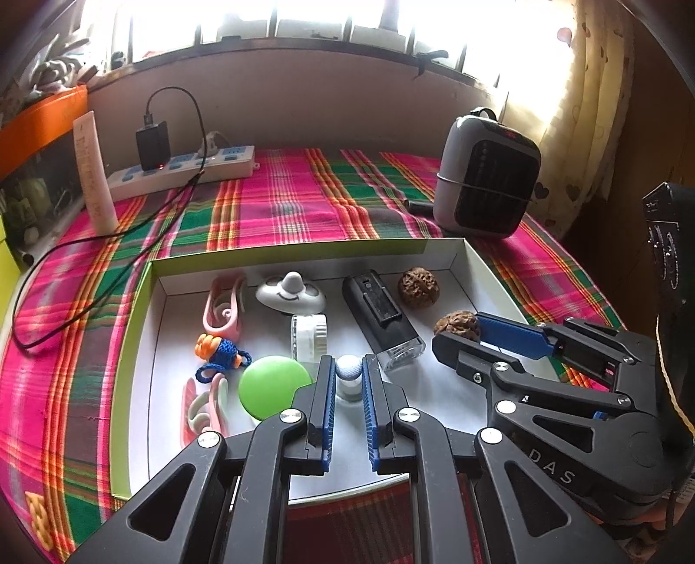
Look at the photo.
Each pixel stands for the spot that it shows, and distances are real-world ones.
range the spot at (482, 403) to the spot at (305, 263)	15.0 centimeters
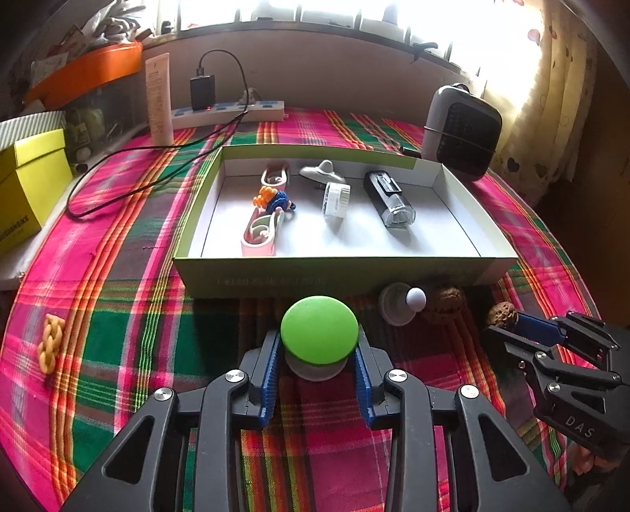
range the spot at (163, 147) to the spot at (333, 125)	28.4 centimeters
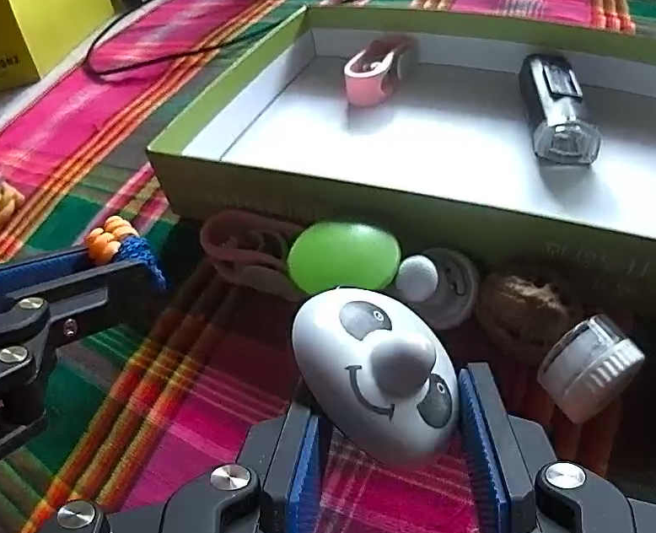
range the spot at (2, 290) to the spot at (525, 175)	19.7 centimeters
